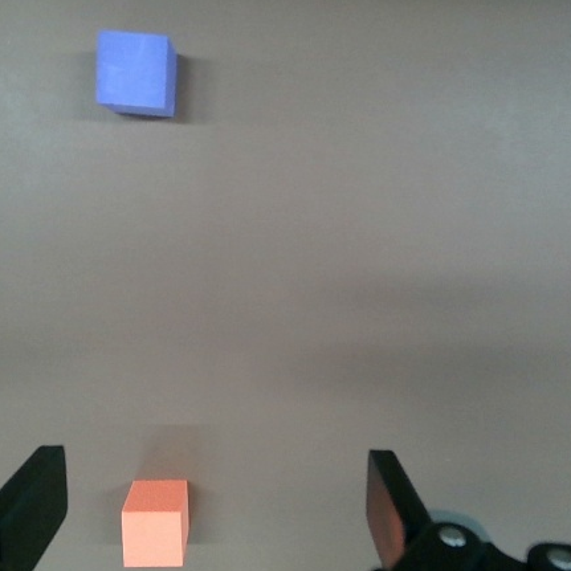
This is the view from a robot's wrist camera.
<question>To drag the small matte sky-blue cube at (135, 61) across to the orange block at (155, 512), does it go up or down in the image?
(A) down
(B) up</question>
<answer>A</answer>
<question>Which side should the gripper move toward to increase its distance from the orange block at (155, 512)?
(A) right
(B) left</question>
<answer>A</answer>
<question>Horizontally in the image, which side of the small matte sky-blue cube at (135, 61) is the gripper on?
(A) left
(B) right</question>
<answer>B</answer>
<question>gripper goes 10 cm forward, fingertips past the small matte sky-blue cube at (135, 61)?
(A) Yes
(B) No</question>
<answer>B</answer>
